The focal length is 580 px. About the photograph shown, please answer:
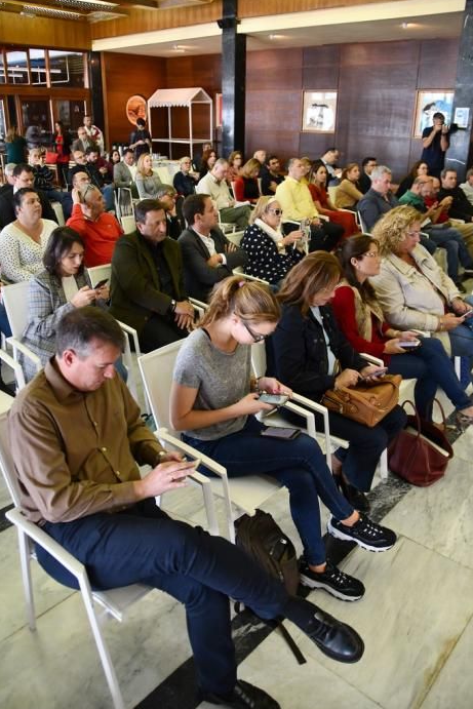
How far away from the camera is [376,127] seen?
34.0 feet

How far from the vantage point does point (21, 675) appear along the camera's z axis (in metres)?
1.81

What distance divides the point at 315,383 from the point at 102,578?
1.25m

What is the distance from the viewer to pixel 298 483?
211 centimetres

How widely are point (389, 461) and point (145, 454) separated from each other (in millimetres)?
1461

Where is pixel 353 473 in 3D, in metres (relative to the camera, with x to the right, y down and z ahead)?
(0.52, 0.53, 2.58)

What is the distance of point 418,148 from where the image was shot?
9927 mm

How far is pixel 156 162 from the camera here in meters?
10.8

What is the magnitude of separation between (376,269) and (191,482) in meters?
1.61

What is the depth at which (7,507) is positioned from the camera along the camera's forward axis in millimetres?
2585

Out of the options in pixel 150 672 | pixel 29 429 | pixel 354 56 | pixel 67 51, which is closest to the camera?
pixel 29 429

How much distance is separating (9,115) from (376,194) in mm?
9391

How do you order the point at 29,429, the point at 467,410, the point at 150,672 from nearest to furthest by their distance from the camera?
1. the point at 29,429
2. the point at 150,672
3. the point at 467,410

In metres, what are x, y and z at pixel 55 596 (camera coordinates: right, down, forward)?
(-0.65, 0.88, 2.10)

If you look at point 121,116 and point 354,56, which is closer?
point 354,56

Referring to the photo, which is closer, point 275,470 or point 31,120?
point 275,470

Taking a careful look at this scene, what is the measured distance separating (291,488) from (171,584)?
646mm

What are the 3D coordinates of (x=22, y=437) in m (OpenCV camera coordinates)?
(-0.56, 0.22, 1.52)

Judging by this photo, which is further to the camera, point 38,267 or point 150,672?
point 38,267

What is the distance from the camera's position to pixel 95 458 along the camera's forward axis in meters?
1.69

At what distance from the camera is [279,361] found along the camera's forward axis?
250 cm

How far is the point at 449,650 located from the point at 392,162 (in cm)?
967

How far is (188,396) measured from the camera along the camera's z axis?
2.04 meters
